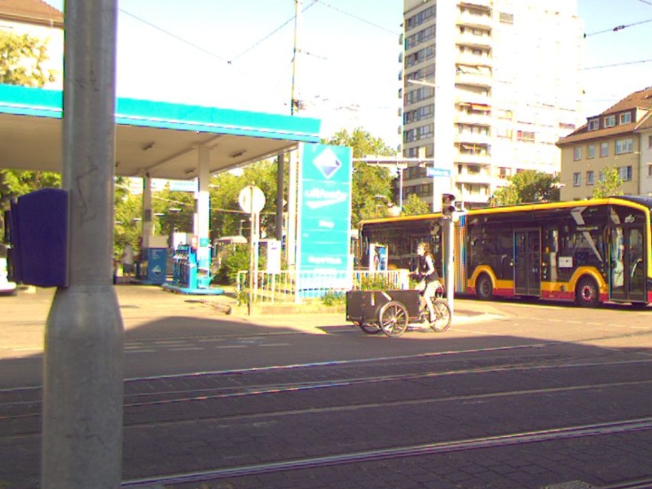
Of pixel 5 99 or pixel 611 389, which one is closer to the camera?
pixel 611 389

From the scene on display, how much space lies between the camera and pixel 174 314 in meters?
17.2

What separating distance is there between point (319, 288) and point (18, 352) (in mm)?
8537

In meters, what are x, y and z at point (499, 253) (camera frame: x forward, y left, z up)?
(27.19, -6.01, -0.28)

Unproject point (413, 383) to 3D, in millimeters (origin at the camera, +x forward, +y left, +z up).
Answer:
(8118, -897, -1361)

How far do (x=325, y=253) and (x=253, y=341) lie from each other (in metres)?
7.63

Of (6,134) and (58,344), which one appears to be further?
(6,134)

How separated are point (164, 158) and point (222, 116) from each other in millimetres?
10462

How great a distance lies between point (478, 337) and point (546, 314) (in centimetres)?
603

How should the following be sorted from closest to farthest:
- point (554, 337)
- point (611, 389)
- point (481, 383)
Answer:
point (611, 389) < point (481, 383) < point (554, 337)

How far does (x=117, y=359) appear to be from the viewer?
10471 mm

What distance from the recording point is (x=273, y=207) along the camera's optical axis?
34.6 metres

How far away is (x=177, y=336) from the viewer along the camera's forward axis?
1412 cm

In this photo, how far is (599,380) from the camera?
8202 mm

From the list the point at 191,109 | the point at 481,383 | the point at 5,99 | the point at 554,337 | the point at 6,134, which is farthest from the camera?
the point at 6,134

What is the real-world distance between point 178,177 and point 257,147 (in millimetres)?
16096

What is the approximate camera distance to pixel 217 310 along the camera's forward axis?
17.7 metres

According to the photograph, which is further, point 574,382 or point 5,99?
point 5,99

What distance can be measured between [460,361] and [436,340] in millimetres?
2548

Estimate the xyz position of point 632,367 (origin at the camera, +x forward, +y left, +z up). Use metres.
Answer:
(9.13, -3.63, -1.41)

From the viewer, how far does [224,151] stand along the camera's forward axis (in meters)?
29.9

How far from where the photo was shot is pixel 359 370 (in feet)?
30.0

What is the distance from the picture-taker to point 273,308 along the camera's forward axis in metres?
18.5
